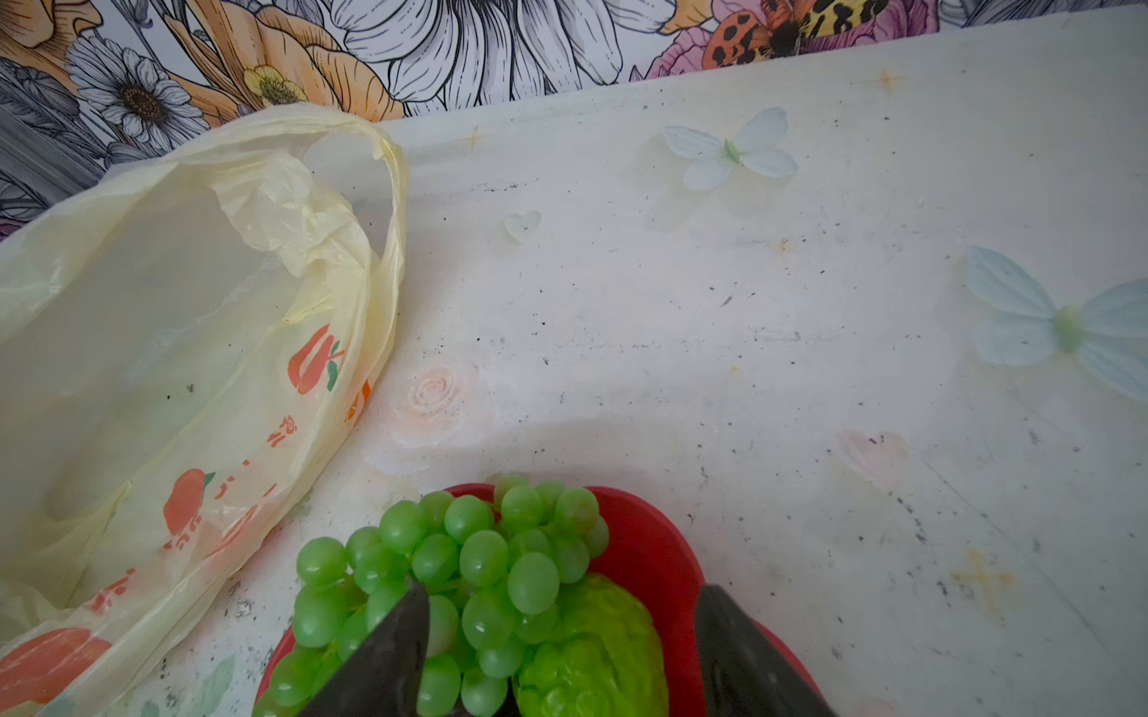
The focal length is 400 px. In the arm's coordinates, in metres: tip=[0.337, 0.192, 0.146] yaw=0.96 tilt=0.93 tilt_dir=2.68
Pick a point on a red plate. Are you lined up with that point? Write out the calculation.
Red plate: pixel (647, 561)
Going straight down, the gripper lands at: (596, 599)
Offset right in the image ≈ 0.023 m
Offset up in the image ≈ 0.015 m
Image right, in the arm's axes = (cos(yaw), sin(yaw)) = (cos(0.96), sin(0.96)) = (0.574, 0.819)
Image up, in the arm's axes = (-sin(yaw), cos(yaw)) = (-0.819, 0.574)
Move = offset right × image right + offset up × image up = 0.023 × (0.574, 0.819) + 0.015 × (-0.819, 0.574) = (0.001, 0.027) m
Target = tip + move = (0.337, 0.192) + (0.001, 0.027) = (0.338, 0.219) m
Length of the move = √(0.001² + 0.027²) = 0.027 m
Lined up (within 0.02 m)? 0.027 ≥ 0.02, so no
